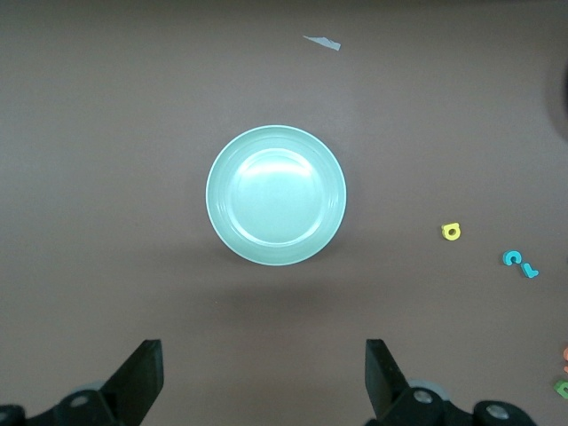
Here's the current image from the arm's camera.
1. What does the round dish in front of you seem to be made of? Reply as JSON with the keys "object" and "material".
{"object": "round dish", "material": "smooth, glossy material, possibly plastic or ceramic"}
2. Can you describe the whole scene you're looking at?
I see a plain grey-brown surface with a round, light turquoise plate near the middle. Small yellow, blue, green and orange pieces, some shaped like letters, lie towards the right side, and a pale scrap sits near the top. Two black gripper parts reach in from the bottom edge.
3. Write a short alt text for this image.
A pale turquoise plate sits on a plain grey-brown surface, with black gripper parts at the bottom and small colourful pieces at the right.
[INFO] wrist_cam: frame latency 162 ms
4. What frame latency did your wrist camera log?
162 ms
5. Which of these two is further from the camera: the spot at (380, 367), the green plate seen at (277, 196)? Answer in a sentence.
Comparing the spot at (380, 367) with the green plate seen at (277, 196), the object at greater depth is the green plate seen at (277, 196).
